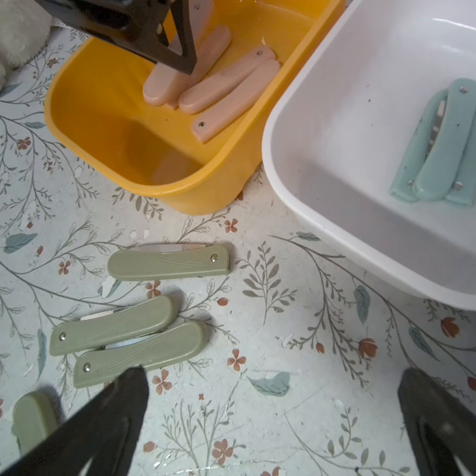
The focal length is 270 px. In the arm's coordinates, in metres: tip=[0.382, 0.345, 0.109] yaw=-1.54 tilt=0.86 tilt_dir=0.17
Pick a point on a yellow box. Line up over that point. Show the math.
Yellow box: at (135, 139)
Spot straight below the gripper: (296, 369)
Gap right in the image ~ -0.150 m
Gap up in the image ~ 0.186 m
Image right, in the arm's axes = (cos(yaw), sin(yaw)) = (cos(-1.54), sin(-1.54)) = (0.031, -1.000)
Image up, in the arm's axes = (-sin(yaw), cos(yaw)) = (1.000, 0.031)
Move = gap right * image right + gap up * image up = -0.150 * (0.031, -1.000) + 0.186 * (1.000, 0.031) = (0.181, 0.156) m
New position = tip + move = (0.382, 0.345) + (0.181, 0.156) = (0.563, 0.501) m
Length of the move = sqrt(0.181**2 + 0.156**2) = 0.239 m
Already lined up (within 0.02 m)? 0.239 >= 0.02, so no
